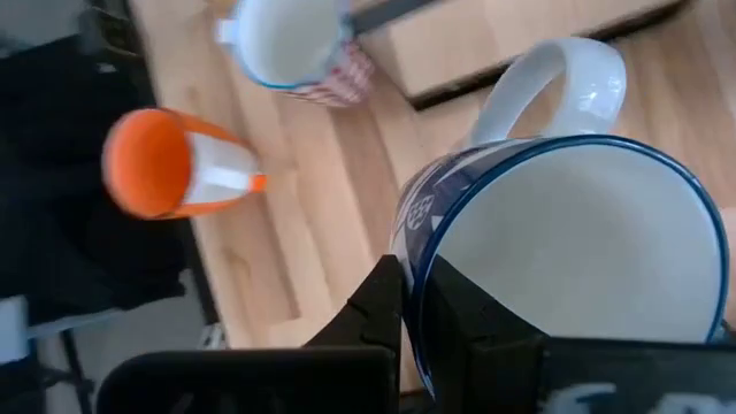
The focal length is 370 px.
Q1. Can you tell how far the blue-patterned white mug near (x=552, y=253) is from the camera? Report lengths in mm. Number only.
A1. 122

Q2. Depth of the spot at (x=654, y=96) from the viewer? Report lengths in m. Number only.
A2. 0.284

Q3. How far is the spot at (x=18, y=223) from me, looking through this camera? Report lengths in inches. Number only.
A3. 27.2

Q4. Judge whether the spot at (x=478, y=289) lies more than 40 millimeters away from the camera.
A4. Yep.

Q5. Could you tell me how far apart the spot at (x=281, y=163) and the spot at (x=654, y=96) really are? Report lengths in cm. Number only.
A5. 32.4

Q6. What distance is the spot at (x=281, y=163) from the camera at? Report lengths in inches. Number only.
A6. 14.8

